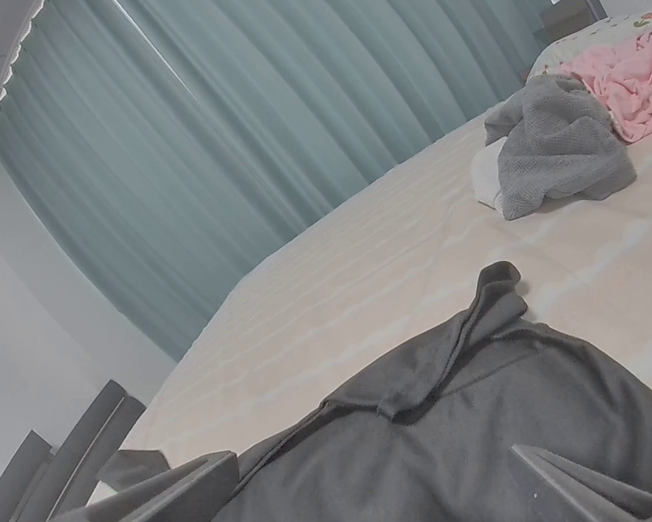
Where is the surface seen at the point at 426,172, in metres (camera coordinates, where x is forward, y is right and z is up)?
(0.674, 0.234, 0.214)

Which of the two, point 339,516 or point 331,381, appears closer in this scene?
point 339,516

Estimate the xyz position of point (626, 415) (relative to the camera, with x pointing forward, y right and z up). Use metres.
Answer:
(0.070, 0.118, -0.057)

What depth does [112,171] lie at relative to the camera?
1.630m

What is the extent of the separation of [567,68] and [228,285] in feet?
6.120

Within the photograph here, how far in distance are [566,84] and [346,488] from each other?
1.324 ft

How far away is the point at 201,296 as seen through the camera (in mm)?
1928

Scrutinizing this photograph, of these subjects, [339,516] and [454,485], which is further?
[339,516]

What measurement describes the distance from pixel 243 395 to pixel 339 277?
8.84 inches

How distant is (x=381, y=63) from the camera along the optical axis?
1.220 metres

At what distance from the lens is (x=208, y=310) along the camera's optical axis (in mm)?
1972

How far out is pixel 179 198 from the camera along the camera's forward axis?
1647 millimetres

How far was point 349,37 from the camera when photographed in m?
1.193

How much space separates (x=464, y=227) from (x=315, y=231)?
77.4 centimetres

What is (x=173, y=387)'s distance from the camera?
2.236 ft

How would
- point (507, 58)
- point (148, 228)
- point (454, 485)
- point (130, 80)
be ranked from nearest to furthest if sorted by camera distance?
point (454, 485) → point (507, 58) → point (130, 80) → point (148, 228)

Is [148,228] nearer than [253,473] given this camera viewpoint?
No

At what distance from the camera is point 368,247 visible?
19.41 inches

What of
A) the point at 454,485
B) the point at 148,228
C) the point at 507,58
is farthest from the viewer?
the point at 148,228

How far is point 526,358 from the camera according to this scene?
13.4 centimetres

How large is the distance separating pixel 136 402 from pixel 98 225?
1.256 metres

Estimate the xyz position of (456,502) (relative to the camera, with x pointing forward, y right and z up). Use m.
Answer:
(0.095, 0.056, -0.106)

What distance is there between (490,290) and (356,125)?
135.2 centimetres
